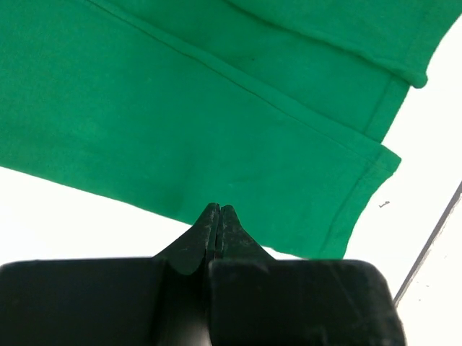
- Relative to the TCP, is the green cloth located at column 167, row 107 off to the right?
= No
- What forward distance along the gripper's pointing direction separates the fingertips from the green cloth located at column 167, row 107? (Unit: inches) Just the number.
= 2.8
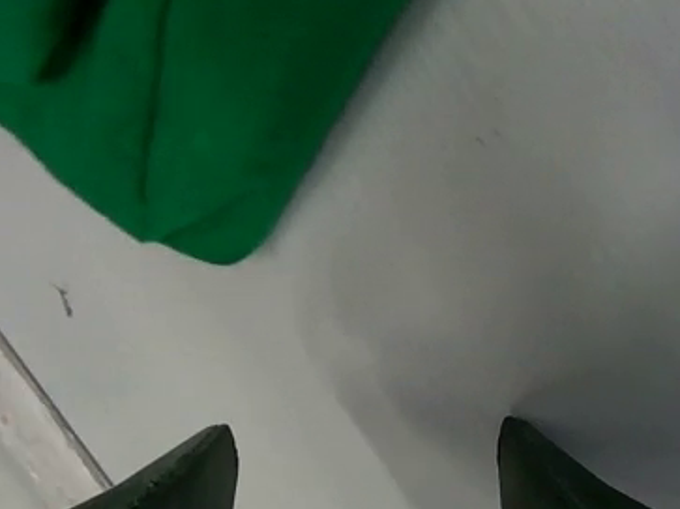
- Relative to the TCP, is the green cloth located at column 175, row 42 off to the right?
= No
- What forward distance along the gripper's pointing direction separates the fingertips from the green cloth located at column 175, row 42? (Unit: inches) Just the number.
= 1.8
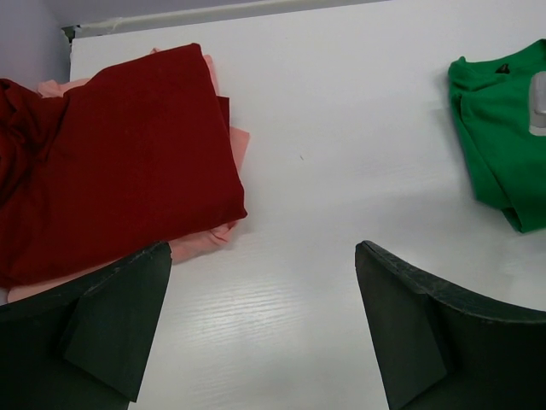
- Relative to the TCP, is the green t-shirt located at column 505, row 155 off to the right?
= Yes
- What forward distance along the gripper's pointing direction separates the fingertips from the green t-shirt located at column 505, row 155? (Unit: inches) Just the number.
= 7.9
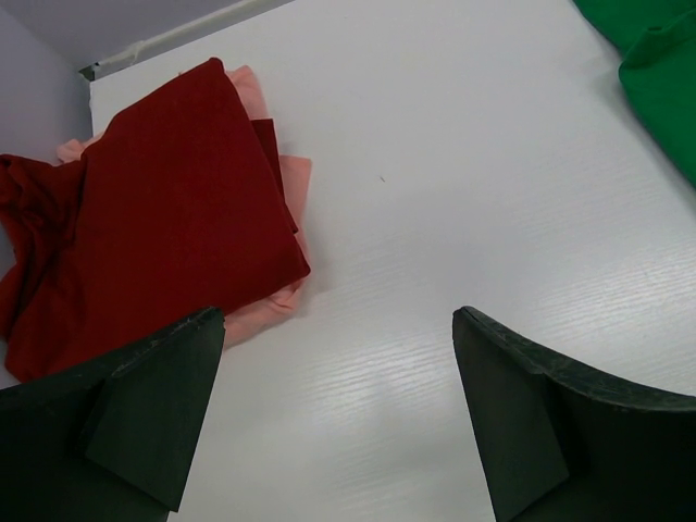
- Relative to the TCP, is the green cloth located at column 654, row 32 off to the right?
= Yes
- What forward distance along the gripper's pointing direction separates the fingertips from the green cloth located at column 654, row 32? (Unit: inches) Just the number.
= 10.0
